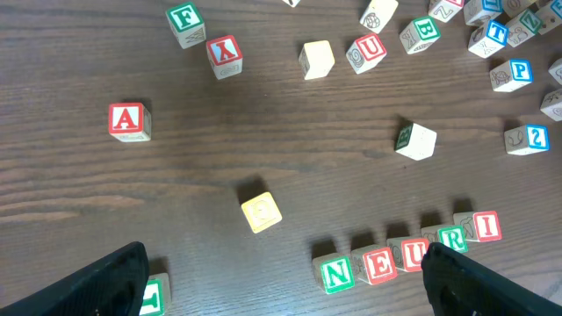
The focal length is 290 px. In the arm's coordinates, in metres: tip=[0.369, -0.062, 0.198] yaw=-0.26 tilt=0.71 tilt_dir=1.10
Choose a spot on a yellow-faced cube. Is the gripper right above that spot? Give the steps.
Yellow-faced cube: at (262, 213)
Where the gripper would land: (245, 237)
Error right in the image ≈ 0.013 m
Error up in the image ≈ 0.023 m
Image right, in the arm's axes = (cos(yaw), sin(yaw)) = (cos(-0.26), sin(-0.26)) = (0.966, -0.257)
Image up, in the arm's axes = (-sin(yaw), cos(yaw)) = (0.257, 0.966)
Move = error right × image right + error up × image up = 0.013 × (0.966, -0.257) + 0.023 × (0.257, 0.966) = (0.018, 0.019) m
Target = tip + move = (0.369, -0.062) + (0.018, 0.019) = (0.387, -0.043) m
Distance to move = √(0.018² + 0.019²) = 0.026 m
Lined up (within 0.02 m)? 0.026 ≥ 0.02, so no
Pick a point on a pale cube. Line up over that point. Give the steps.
Pale cube: at (418, 137)
Where the gripper would land: (245, 237)
Error right in the image ≈ 0.183 m
Error up in the image ≈ 0.109 m
Image right, in the arm's axes = (cos(yaw), sin(yaw)) = (cos(-0.26), sin(-0.26)) = (0.966, -0.257)
Image up, in the arm's axes = (-sin(yaw), cos(yaw)) = (0.257, 0.966)
Move = error right × image right + error up × image up = 0.183 × (0.966, -0.257) + 0.109 × (0.257, 0.966) = (0.205, 0.058) m
Target = tip + move = (0.369, -0.062) + (0.205, 0.058) = (0.574, -0.004) m
Distance to move = √(0.205² + 0.058²) = 0.213 m
Lined up already (within 0.02 m)? 0.213 ≥ 0.02, so no
